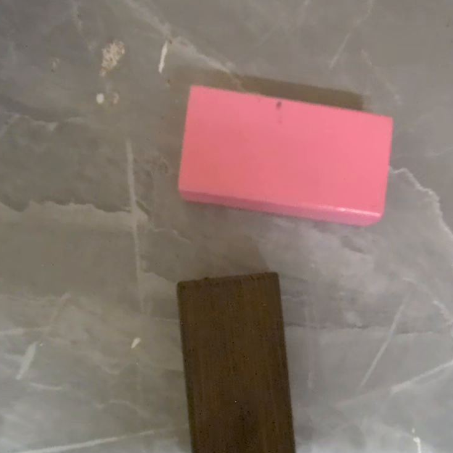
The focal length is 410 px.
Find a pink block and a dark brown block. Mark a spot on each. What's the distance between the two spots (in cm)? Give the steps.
Pink block: pixel (273, 155), depth ≈ 11.8 cm
Dark brown block: pixel (232, 318), depth ≈ 11.6 cm
Offset in the image plane ≈ 4.5 cm
Depth offset = 11.8 − 11.6 = 0.2 cm
Distance = √(offset in the image plane² + depth offset²) = √(4.5² + 0.2²) = 4.5 cm
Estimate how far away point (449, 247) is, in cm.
13.4
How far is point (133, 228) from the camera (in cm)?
12.9
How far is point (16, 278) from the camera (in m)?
0.127
